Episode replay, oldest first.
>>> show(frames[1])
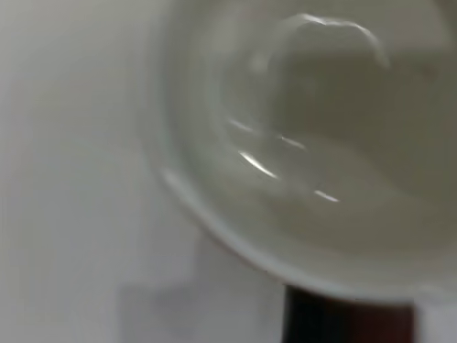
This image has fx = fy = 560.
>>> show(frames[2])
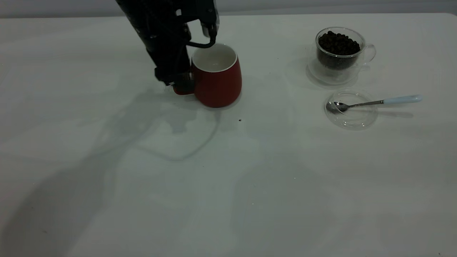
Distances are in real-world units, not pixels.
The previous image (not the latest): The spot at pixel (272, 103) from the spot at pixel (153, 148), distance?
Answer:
4.1 cm.
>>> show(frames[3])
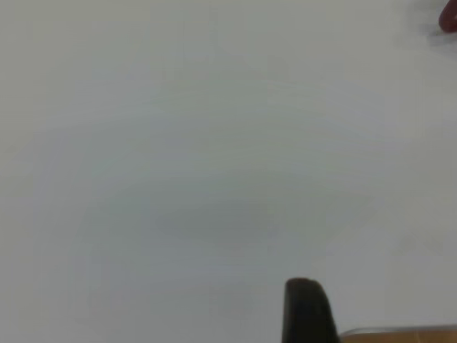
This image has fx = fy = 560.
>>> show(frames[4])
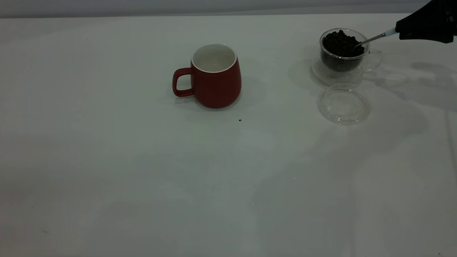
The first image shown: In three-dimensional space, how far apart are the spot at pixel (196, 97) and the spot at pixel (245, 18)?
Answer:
2.9 cm.
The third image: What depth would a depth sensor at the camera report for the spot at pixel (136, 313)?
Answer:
43.9 cm.
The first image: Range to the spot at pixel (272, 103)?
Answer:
18.0 cm.
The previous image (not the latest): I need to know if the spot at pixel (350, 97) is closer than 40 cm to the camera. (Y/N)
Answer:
N.
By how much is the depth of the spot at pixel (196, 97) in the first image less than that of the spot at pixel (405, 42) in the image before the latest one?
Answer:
38.8 cm.
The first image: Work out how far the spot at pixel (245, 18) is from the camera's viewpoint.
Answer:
17.8 cm.
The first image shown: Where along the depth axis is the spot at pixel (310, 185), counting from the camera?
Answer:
17.9 cm.
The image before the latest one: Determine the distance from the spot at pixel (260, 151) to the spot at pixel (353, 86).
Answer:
11.5 cm.
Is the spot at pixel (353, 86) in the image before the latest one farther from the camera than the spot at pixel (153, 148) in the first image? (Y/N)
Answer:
Y.
